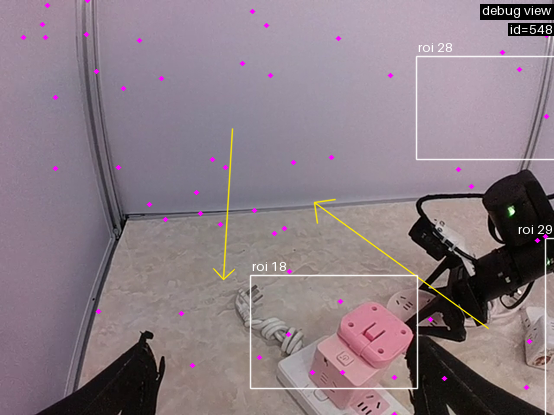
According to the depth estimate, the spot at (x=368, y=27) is 51.4 centimetres from the camera.
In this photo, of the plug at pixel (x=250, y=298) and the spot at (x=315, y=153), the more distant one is the spot at (x=315, y=153).
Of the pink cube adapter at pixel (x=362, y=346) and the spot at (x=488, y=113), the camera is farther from the spot at (x=488, y=113).
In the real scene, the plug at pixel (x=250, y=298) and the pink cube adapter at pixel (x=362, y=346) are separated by 20.6 centimetres, point to point.
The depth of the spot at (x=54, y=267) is 34.2 centimetres.
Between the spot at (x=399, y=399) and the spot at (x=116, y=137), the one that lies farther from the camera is the spot at (x=116, y=137).
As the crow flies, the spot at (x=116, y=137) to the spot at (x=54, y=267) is 28.6 centimetres.
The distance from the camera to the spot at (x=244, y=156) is 60.5 centimetres.
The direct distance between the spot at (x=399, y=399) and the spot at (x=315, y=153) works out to 48.8 centimetres.
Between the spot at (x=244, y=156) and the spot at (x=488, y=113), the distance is 66.2 centimetres.
